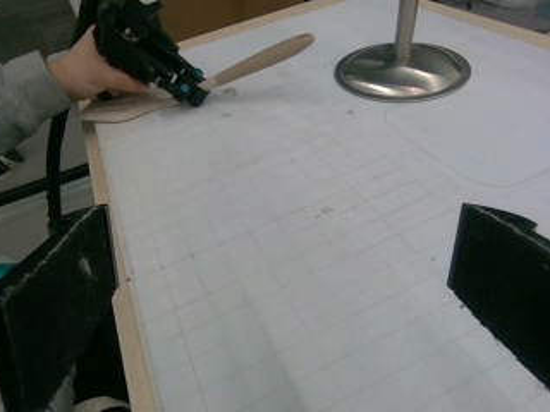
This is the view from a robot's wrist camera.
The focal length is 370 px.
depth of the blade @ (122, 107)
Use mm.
468 mm.

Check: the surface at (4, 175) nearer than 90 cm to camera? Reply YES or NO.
NO.

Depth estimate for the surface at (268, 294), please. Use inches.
9.9 in.

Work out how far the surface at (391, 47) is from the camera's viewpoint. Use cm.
47.4 cm.

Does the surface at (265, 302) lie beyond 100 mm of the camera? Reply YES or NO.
YES.

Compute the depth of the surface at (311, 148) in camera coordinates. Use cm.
36.2 cm.

